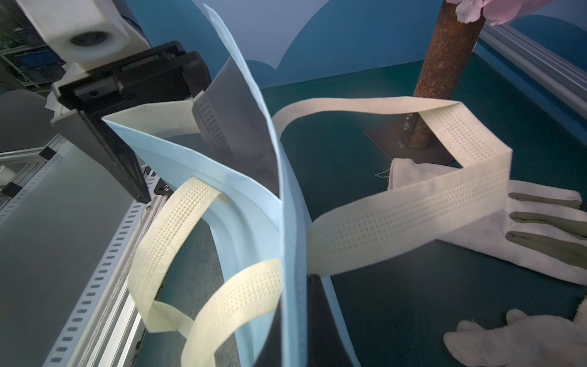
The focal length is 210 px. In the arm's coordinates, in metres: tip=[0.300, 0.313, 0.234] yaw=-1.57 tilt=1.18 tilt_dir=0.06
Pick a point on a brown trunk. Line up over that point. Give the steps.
Brown trunk: pixel (455, 36)
Spot straight below the gripper: (295, 289)
Gap right in the picture ≈ 0.197 m
Gap up in the picture ≈ 0.262 m
Picture right, in the arm's axes = (cos(yaw), sin(yaw)) = (cos(-1.57), sin(-1.57)) = (0.001, -1.000)
Picture up, in the arm's axes = (-sin(yaw), cos(yaw)) = (1.000, 0.001)
Move = gap right * picture right + gap up * picture up = 0.197 * (0.001, -1.000) + 0.262 * (1.000, 0.001) = (0.262, -0.197) m
New position = tip + move = (0.300, 0.313) + (0.262, -0.197) = (0.562, 0.116) m
Distance to move = sqrt(0.262^2 + (-0.197)^2) = 0.328 m
Lined up before moving (within 0.02 m)? 0.328 >= 0.02, so no
